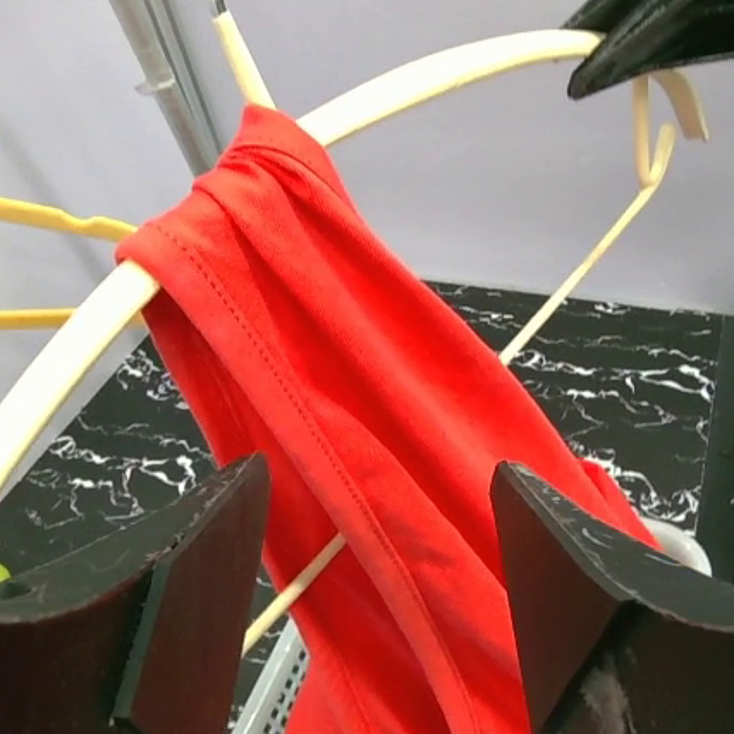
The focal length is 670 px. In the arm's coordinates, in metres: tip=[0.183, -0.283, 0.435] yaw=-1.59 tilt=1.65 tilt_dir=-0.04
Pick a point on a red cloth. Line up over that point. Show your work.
Red cloth: at (310, 354)
Where the gripper would land: (400, 553)
Offset right in the image ≈ -0.015 m
Offset up in the image ≈ 0.027 m
Image right, in the arm's axes = (cos(yaw), sin(yaw)) = (cos(-1.59), sin(-1.59)) = (-0.019, -1.000)
Image up, in the arm's axes = (-sin(yaw), cos(yaw)) = (1.000, -0.019)
Move = offset right × image right + offset up × image up = -0.015 × (-0.019, -1.000) + 0.027 × (1.000, -0.019) = (0.027, 0.014) m
Goal = tip + move = (0.183, -0.283) + (0.027, 0.014) = (0.210, -0.269) m
Distance to move = √(0.027² + 0.014²) = 0.030 m
Lined up before the move (within 0.02 m)? 0.030 ≥ 0.02, so no
